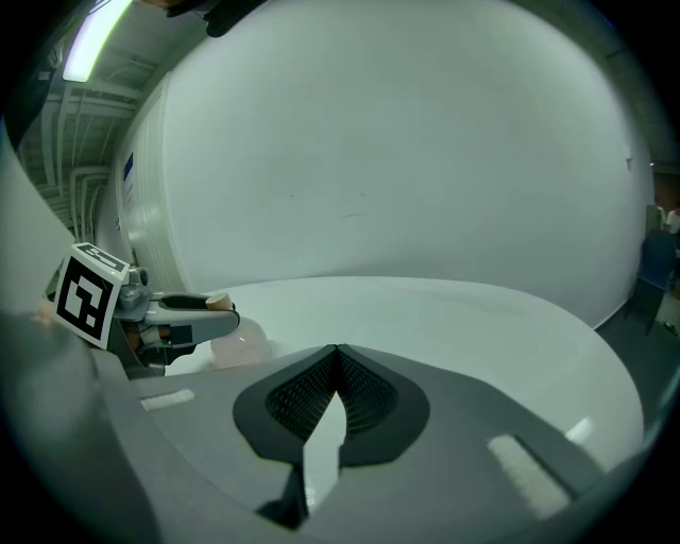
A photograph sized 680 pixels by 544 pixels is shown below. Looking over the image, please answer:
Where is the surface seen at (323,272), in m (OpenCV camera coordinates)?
(-0.050, 0.006, 0.470)

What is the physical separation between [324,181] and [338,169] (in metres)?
0.047

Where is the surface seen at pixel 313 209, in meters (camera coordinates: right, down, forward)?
(-0.072, -0.166, 0.418)

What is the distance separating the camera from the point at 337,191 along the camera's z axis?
393 millimetres

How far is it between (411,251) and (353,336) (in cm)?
28.5

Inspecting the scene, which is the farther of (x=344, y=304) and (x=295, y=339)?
(x=344, y=304)

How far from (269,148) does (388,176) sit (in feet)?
1.148

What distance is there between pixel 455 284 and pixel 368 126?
0.428 m

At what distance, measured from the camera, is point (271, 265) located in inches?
19.48

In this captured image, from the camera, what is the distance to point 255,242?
480 mm

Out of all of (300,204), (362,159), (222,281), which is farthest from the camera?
(222,281)

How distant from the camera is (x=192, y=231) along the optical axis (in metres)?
0.520

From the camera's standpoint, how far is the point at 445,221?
1.194 ft

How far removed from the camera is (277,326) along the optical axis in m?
0.286

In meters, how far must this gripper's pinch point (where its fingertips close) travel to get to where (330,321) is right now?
0.175

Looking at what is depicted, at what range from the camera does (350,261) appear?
446mm

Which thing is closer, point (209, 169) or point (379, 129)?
point (379, 129)

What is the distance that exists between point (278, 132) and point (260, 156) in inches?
3.51

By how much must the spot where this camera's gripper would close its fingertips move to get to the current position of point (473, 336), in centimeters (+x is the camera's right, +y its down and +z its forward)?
(19.0, 3.8, 6.9)

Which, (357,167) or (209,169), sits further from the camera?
(209,169)

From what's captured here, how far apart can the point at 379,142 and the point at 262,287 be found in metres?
0.514

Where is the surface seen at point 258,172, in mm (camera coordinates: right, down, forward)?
(-245, -294, 407)

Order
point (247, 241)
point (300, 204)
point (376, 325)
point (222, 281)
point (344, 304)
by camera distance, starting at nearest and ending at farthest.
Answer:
1. point (376, 325)
2. point (344, 304)
3. point (300, 204)
4. point (247, 241)
5. point (222, 281)

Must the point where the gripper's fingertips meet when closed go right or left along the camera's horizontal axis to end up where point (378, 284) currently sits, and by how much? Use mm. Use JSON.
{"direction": "right", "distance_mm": 94}

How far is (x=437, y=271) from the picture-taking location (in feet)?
1.336

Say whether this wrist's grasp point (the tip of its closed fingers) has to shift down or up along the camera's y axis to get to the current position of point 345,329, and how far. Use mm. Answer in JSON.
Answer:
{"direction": "down", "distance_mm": 44}

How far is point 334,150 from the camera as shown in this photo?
0.358m
